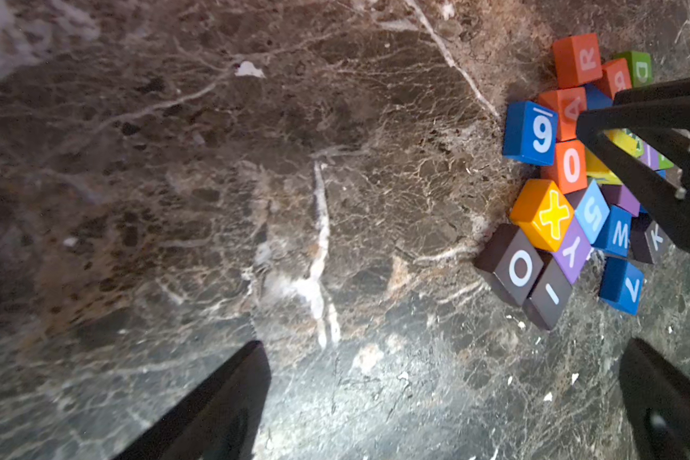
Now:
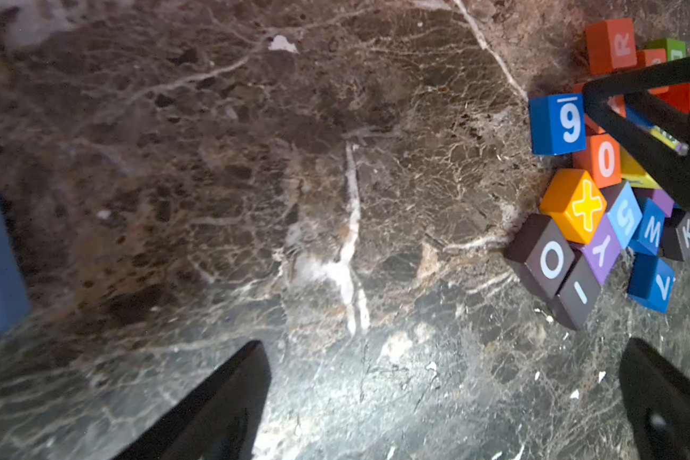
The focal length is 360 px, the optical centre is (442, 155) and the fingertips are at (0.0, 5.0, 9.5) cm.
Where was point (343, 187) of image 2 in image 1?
[312, 205]
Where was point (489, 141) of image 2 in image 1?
[457, 155]
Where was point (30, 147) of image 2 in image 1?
out of view
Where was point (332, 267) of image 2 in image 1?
[302, 283]
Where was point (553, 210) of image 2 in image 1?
[521, 220]
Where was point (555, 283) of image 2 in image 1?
[524, 290]
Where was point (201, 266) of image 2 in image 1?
[169, 288]
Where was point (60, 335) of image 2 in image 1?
[27, 362]
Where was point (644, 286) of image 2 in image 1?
[614, 290]
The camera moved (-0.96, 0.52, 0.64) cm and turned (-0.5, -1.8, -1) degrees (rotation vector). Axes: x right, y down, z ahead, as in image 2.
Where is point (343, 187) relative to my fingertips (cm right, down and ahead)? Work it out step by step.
Match in image 1: (312, 205)
Lens distortion: small
With the camera's turn undone = (312, 205) rotated by (0.5, 1.8, 1) degrees = (324, 199)
Parallax in x = 324 - 343 = -19 px
Pixels from centre = 324 - 442 = -118 px
Depth = (focal length · move right - pixels from centre · move ahead) / parallax = (360 · (-0.96) - (-118) · 0.64) / (-19) = (-345.6 - (-75.52)) / (-19) = -270.08 / (-19) = 14.2 cm
Right of the camera = (x - centre x) · depth / focal length = (343 - 442) · 14.2 / 360 = -3.9 cm
Down from the camera = (y - centre y) · depth / focal length = (187 - 155) · 14.2 / 360 = 1.3 cm
From the fingertips = (right, down, depth) - fingertips = (-3.9, 1.3, 14.2) - (0.0, 5.0, 9.5) = (-3.9, -3.7, 4.7) cm
If I closed now, would that point be between the fingertips? no
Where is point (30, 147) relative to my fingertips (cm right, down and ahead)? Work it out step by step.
Match in image 1: out of view, so can't triangulate
Depth by eye ≈ 9.4 cm
Right of the camera = (x - centre x) · depth / focal length = (30 - 442) · 9.4 / 360 = -10.8 cm
Down from the camera = (y - centre y) · depth / focal length = (147 - 155) · 9.4 / 360 = -0.2 cm
From the fingertips = (right, down, depth) - fingertips = (-10.8, -0.2, 9.4) - (0.0, 5.0, 9.5) = (-10.8, -5.2, -0.1) cm
If I closed now, would that point be between the fingertips? no
